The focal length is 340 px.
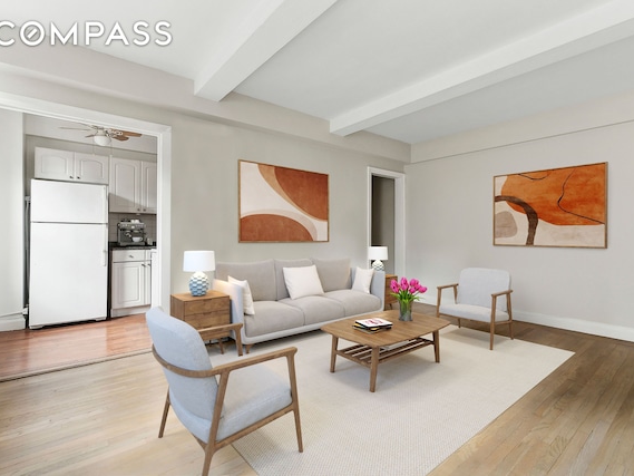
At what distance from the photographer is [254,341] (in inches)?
138

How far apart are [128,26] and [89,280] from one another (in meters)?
3.34

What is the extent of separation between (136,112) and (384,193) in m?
4.95

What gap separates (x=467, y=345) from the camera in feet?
12.2

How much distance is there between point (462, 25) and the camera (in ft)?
8.87

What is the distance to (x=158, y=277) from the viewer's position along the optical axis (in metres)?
3.87

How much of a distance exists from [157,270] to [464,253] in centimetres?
458

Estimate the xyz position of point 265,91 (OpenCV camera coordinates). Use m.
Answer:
(-0.62, -1.77, 4.10)

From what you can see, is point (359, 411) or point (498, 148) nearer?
point (359, 411)

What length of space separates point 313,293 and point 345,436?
2.41 meters

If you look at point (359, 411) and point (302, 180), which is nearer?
point (359, 411)

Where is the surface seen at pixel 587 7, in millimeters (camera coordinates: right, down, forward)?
(2040, -1735, 2458)

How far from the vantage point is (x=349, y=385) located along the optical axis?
109 inches

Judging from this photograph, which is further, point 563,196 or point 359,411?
point 563,196

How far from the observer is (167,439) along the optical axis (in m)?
2.06

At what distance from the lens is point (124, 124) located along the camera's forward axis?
3.58 meters

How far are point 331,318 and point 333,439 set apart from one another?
2094 millimetres

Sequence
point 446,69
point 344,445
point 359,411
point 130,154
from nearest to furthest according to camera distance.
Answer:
1. point 344,445
2. point 359,411
3. point 446,69
4. point 130,154

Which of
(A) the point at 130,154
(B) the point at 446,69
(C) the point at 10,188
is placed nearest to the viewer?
(B) the point at 446,69

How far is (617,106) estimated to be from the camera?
3930 mm

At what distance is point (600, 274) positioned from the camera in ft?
13.5

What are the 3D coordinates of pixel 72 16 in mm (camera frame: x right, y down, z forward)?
(-1958, -1783, 2763)

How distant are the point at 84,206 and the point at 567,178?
21.4 ft
